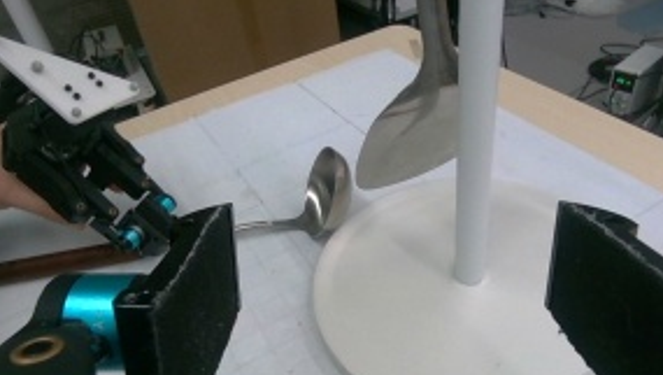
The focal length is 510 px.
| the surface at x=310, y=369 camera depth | 11.9 inches |
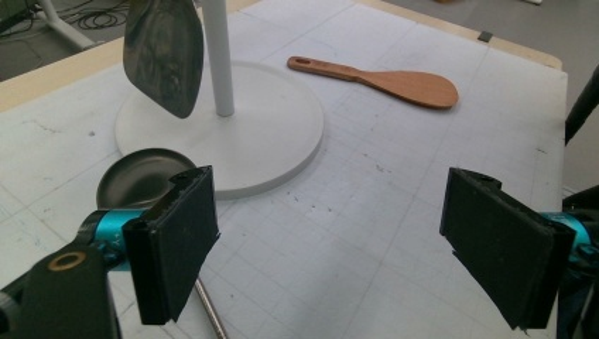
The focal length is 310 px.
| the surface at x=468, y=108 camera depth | 15.1 inches |
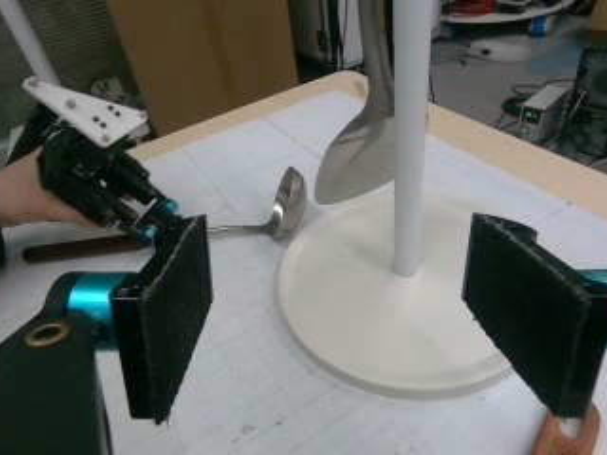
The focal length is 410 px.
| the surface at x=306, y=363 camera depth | 11.6 inches |
